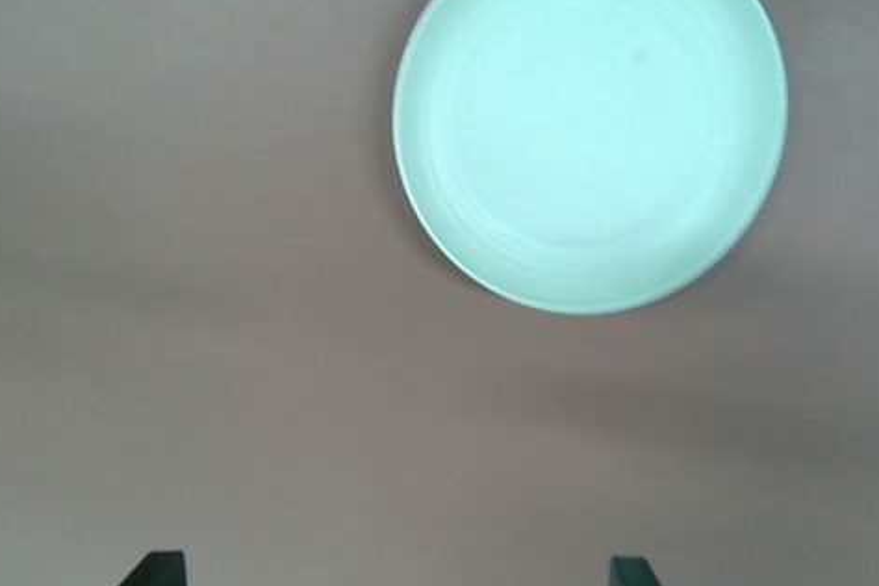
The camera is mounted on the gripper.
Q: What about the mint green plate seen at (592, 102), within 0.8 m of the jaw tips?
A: Yes.
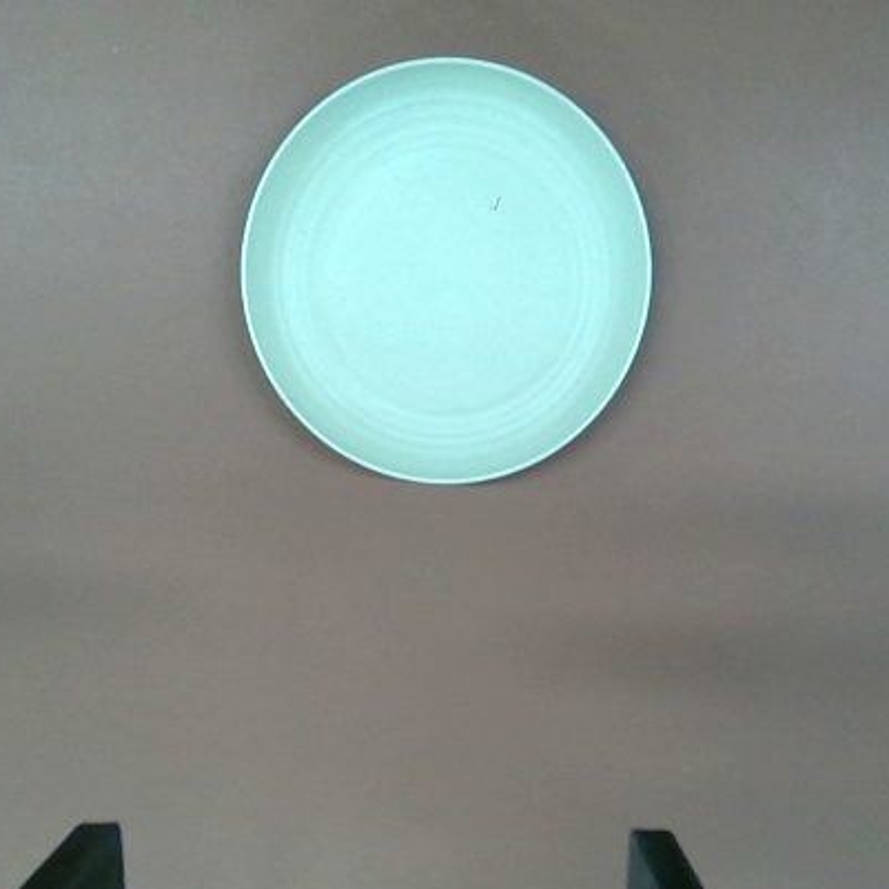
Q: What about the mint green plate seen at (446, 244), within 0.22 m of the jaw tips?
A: No.
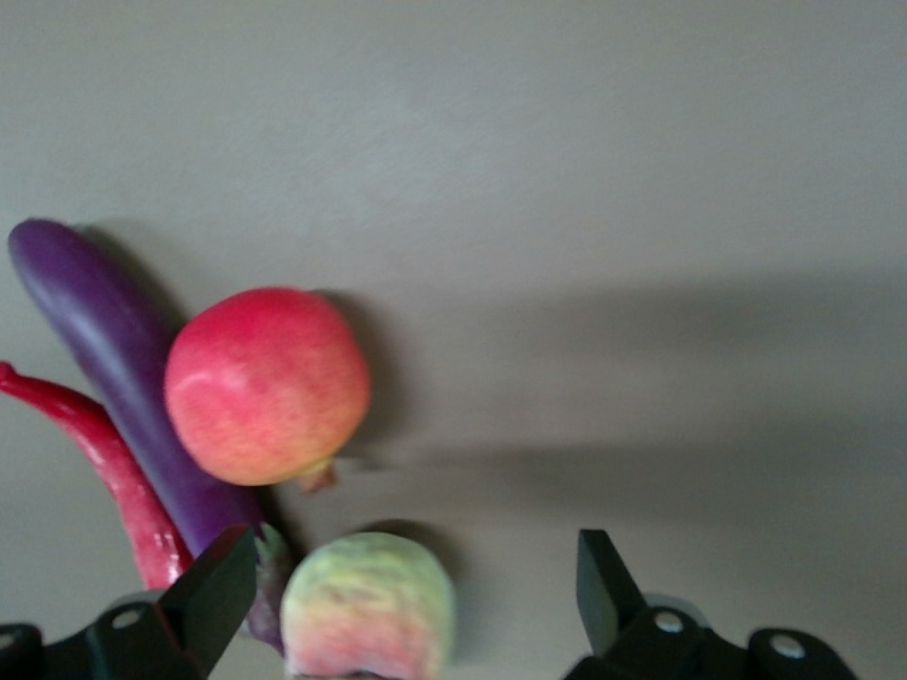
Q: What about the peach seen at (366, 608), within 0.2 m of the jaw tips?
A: Yes.
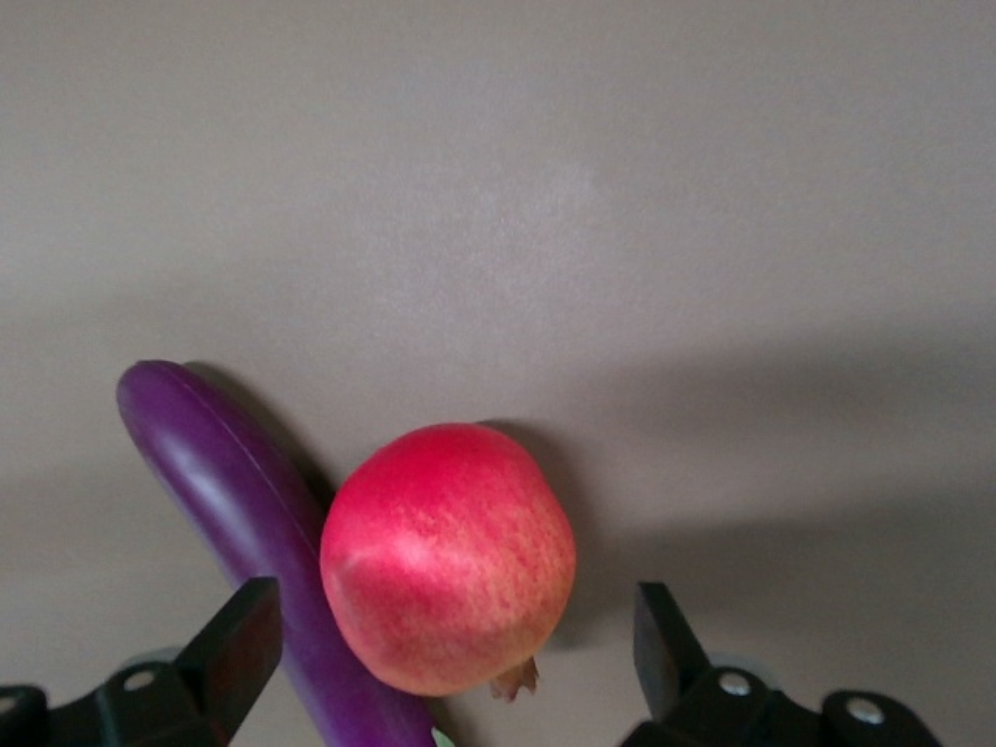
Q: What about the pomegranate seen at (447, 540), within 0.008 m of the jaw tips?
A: No.
